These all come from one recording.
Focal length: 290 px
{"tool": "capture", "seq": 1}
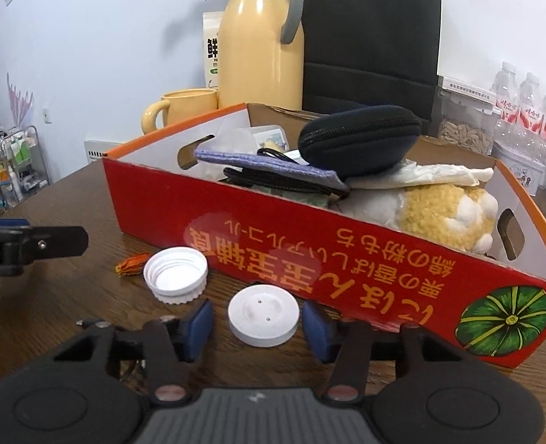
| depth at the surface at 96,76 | 33.8 inches |
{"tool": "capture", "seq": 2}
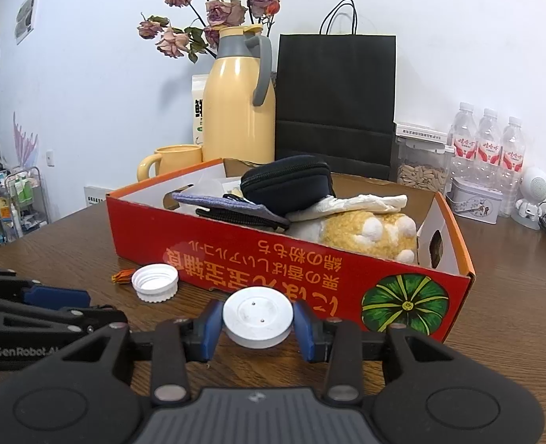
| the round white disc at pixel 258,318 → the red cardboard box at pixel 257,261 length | 2.9 inches |
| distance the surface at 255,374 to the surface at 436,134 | 19.0 inches |
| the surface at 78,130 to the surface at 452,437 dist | 57.1 inches |
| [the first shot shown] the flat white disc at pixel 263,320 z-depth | 6.0 inches |
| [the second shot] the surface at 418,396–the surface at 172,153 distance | 21.0 inches |
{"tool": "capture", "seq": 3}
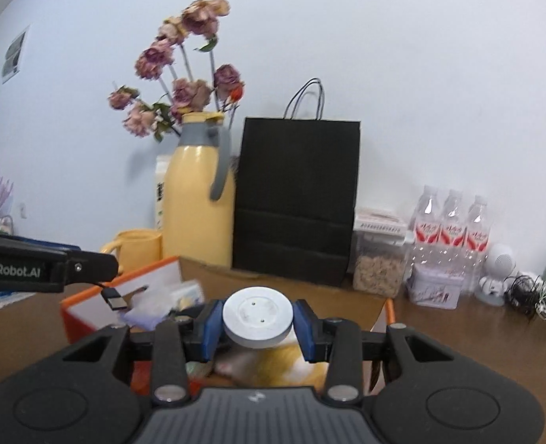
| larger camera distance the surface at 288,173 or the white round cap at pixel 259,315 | The surface at 288,173 |
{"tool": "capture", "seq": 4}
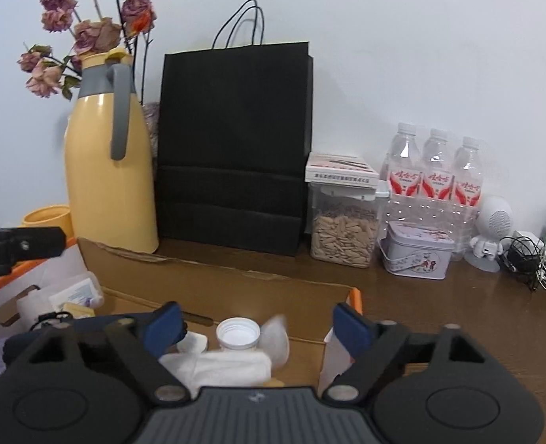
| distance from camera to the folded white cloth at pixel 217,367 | 5.5 inches |
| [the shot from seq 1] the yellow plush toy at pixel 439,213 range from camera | 6.1 inches |
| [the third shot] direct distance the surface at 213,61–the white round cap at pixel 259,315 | 30.1 inches |
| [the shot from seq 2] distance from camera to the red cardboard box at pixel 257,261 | 8.2 inches |
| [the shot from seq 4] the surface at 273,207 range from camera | 17.6 inches |
